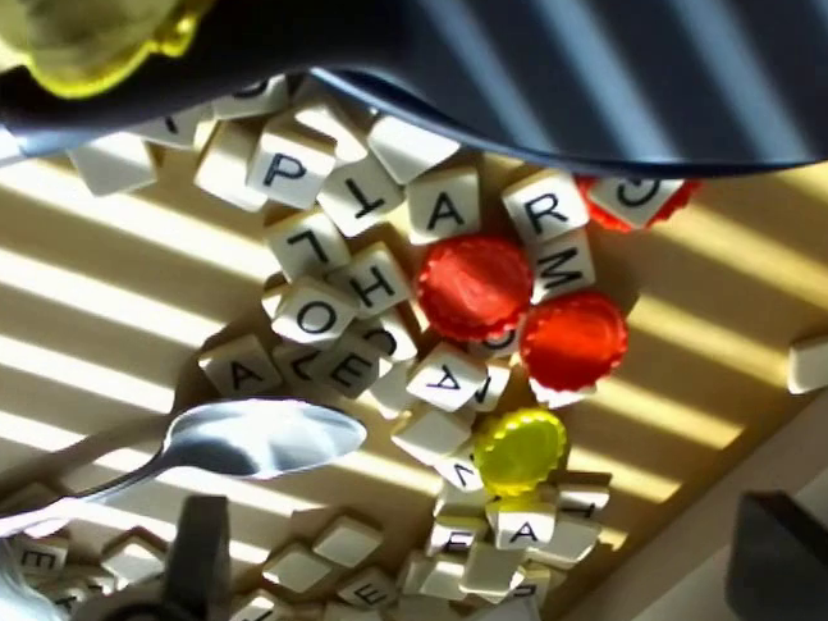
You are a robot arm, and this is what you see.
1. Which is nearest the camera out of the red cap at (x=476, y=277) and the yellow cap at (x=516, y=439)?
The red cap
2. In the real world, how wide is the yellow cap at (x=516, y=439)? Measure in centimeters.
Approximately 3.0 cm
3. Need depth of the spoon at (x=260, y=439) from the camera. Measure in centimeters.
Approximately 28.5 cm
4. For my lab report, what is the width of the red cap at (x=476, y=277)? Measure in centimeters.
Approximately 3.1 cm
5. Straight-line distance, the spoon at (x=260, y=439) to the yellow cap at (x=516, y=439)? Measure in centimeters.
Approximately 8.0 cm
